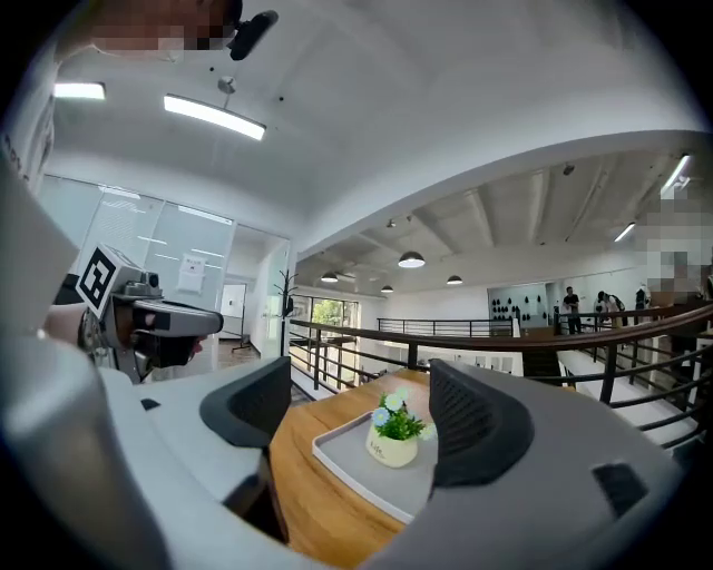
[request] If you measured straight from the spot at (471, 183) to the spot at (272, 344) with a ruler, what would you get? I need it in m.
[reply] The Euclidean distance from the spot at (471, 183) to the spot at (272, 344) measures 3.16 meters.
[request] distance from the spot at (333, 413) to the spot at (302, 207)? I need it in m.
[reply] The distance of the spot at (333, 413) from the spot at (302, 207) is about 3.19 meters.
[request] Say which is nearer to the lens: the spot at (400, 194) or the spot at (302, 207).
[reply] Between the spot at (400, 194) and the spot at (302, 207), the one closer to the camera is the spot at (400, 194).
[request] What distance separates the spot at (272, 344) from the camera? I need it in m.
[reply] In camera coordinates, the spot at (272, 344) has a depth of 2.43 meters.
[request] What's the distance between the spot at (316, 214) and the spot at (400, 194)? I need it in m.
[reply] The distance separating the spot at (316, 214) and the spot at (400, 194) is roughly 1.65 meters.
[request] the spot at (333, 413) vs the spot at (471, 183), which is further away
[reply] Comparing the spot at (471, 183) and the spot at (333, 413), the more distant object is the spot at (471, 183).
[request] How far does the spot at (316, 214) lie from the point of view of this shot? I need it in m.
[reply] The spot at (316, 214) has a depth from the camera of 2.60 meters.
